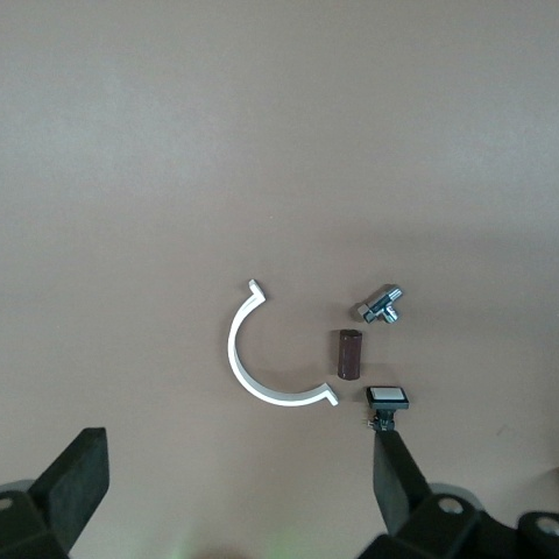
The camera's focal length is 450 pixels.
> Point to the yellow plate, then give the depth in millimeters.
No yellow plate in view.
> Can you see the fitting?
Yes.
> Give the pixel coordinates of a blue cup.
Not in view.
